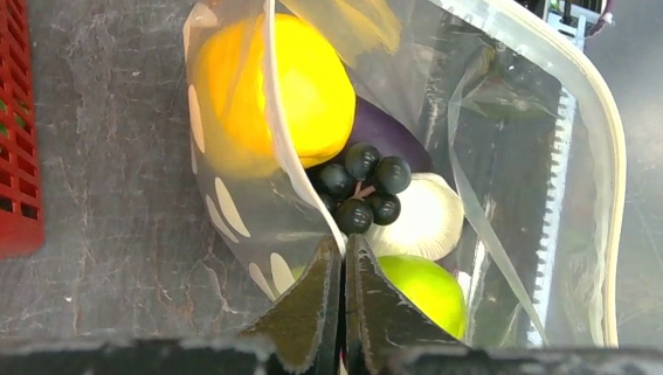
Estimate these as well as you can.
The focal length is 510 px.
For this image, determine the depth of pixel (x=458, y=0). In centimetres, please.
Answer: 15.6 cm
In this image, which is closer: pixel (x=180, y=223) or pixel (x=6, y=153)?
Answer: pixel (x=6, y=153)
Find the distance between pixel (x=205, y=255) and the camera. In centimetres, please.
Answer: 36.8 cm
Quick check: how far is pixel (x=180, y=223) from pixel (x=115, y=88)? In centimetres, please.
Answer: 11.5 cm
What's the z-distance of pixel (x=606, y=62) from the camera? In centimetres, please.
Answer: 45.9 cm
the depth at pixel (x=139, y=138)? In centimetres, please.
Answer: 37.9 cm
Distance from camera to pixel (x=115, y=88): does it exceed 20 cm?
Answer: yes
